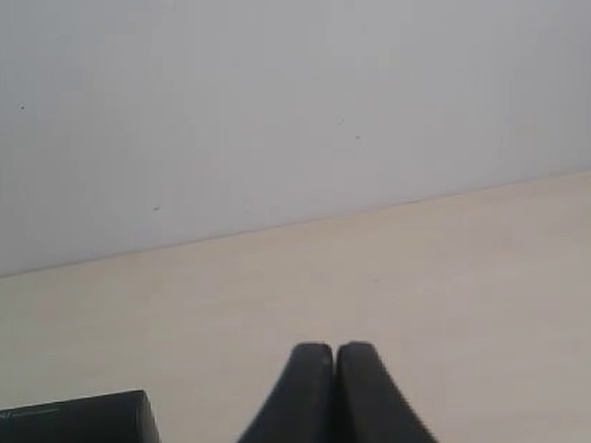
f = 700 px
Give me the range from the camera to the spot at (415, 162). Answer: 0.68 metres
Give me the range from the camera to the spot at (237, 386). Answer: 0.49 metres
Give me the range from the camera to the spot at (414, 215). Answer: 0.68 metres
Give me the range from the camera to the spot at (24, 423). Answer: 0.37 metres
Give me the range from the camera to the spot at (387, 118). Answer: 0.66 metres
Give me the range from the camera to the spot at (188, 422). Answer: 0.47 metres
